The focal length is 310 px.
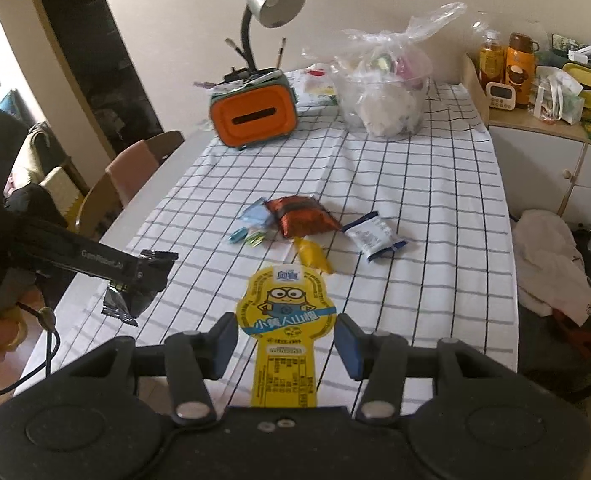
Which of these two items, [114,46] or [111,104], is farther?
[111,104]

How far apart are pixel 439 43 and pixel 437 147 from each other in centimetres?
44.2

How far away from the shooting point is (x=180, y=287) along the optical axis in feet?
1.560

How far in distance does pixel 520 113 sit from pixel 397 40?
0.367 metres

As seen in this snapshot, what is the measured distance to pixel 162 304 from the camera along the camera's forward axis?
1.508 feet

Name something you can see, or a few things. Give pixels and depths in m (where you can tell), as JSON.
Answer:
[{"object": "cluttered cabinet", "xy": [546, 100]}, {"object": "desk lamp", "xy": [268, 7], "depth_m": 0.578}]

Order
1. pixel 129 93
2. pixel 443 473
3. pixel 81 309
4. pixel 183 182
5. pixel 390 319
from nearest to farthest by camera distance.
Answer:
pixel 443 473 < pixel 390 319 < pixel 81 309 < pixel 183 182 < pixel 129 93

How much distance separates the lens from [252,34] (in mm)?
900

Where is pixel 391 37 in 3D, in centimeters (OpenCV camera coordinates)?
(19.2, -40.2, 50.8)

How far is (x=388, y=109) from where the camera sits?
57.2cm

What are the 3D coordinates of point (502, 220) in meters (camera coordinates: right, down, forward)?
(0.333, -0.034, 0.425)

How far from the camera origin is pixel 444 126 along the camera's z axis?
2.066 feet

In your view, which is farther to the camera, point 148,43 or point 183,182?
point 148,43

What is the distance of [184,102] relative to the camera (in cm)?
116.9

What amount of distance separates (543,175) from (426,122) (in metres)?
0.354

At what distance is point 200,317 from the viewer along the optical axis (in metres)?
0.430

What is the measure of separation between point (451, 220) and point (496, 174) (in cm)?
17.1

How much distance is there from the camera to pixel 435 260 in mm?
408
